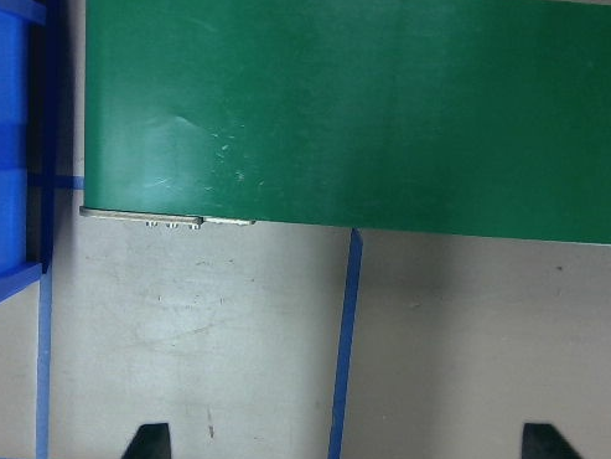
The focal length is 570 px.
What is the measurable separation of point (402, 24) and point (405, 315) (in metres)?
0.220

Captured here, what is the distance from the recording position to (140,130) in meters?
0.368

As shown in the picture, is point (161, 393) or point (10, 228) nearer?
point (10, 228)

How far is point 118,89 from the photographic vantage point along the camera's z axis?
14.36 inches

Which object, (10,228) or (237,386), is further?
(237,386)

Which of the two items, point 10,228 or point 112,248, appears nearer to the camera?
point 10,228

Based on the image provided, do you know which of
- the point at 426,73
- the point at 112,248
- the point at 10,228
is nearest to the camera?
the point at 426,73

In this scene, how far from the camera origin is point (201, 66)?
36.3 cm

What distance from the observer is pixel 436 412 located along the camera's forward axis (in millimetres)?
467

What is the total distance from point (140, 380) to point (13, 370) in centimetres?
10.3

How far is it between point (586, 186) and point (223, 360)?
295 mm

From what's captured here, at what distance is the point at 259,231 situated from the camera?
445 mm

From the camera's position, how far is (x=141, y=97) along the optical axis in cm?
36.5

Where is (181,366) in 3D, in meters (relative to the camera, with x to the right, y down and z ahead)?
(-0.099, 0.110, 0.462)

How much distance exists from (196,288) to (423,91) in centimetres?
22.7

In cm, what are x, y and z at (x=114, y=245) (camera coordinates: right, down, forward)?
(-14.8, 1.2, 44.7)

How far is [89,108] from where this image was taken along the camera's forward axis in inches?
14.44

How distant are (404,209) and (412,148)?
3.9 centimetres

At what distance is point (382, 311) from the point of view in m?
0.455

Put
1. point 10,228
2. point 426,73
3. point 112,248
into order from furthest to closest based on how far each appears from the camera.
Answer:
point 112,248
point 10,228
point 426,73

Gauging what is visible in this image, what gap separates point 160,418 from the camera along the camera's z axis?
46.9 cm

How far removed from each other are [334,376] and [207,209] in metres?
0.181

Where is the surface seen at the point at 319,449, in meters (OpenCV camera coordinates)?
(0.011, 0.181, 0.472)
